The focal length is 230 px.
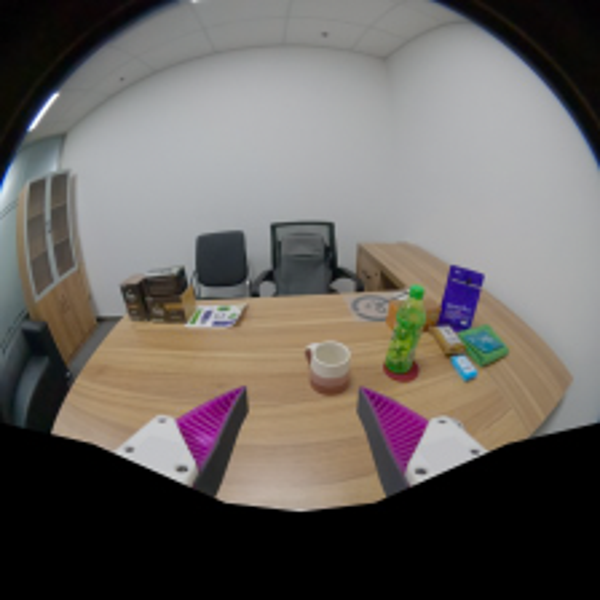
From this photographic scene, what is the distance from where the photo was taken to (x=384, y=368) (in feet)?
1.63

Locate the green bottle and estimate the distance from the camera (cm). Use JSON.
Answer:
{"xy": [405, 333], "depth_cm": 43.0}

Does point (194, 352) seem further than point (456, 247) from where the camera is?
No

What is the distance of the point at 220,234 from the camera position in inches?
60.51

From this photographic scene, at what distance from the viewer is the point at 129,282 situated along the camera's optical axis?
625 mm

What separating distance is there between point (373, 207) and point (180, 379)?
5.904 ft

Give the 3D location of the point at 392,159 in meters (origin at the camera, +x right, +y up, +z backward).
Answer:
(0.743, 1.139, -1.558)

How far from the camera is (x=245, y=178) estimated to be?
1570mm

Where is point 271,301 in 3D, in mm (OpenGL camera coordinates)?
(-103, -9, -808)

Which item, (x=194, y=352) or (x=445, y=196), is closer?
(x=194, y=352)

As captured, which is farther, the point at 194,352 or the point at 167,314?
the point at 167,314

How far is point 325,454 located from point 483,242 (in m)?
1.16

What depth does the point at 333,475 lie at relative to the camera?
0.922 ft

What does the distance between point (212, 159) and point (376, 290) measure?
1515 millimetres

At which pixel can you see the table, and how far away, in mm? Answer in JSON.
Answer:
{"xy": [162, 389], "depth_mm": 432}

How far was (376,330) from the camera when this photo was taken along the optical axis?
25.01 inches

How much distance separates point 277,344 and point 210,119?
70.80 inches

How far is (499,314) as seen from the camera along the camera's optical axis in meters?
0.67

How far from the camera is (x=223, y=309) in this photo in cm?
75.4

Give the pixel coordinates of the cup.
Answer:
[330,365]
